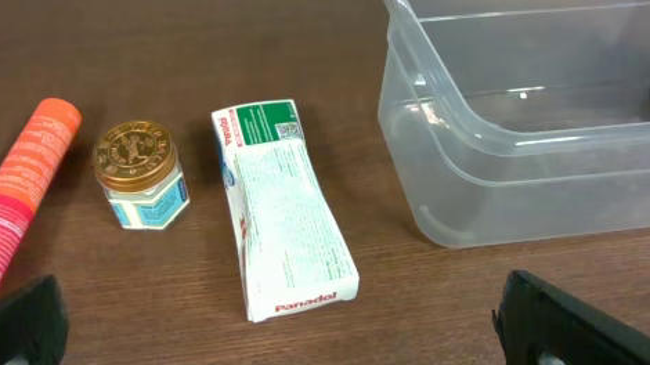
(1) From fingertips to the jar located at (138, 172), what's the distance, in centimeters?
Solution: 14 cm
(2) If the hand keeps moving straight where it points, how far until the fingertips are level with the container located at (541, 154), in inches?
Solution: 3 in
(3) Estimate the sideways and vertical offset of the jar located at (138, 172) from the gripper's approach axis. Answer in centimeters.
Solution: Left: 7 cm and down: 4 cm
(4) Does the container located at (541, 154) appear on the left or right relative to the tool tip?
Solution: Right
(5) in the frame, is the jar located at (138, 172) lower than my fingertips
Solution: No
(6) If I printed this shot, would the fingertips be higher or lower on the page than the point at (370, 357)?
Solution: Higher
